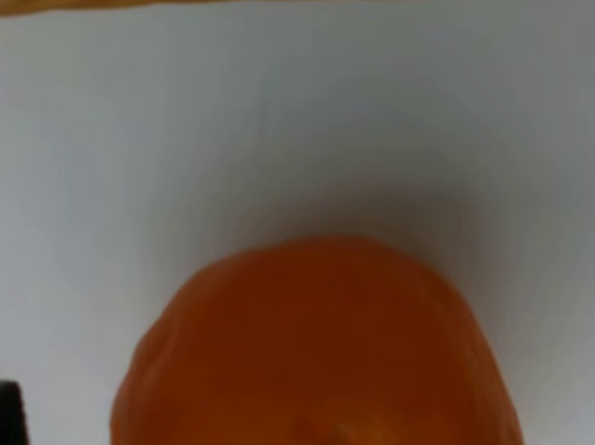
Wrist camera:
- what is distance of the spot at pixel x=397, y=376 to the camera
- 118 mm
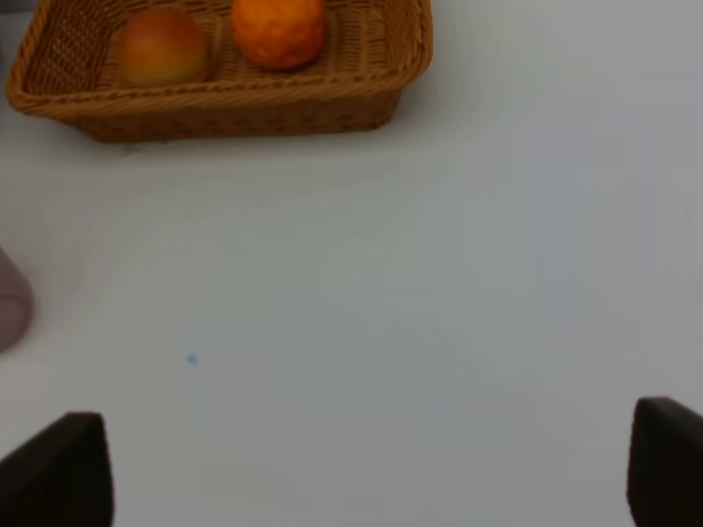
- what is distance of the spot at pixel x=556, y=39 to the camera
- 558 mm
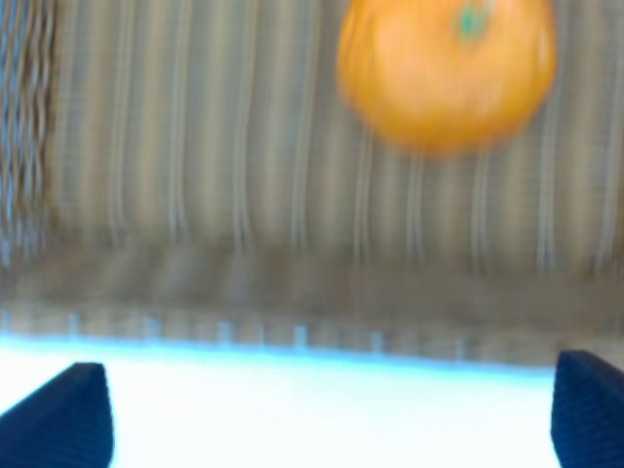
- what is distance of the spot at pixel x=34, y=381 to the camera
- 255 mm
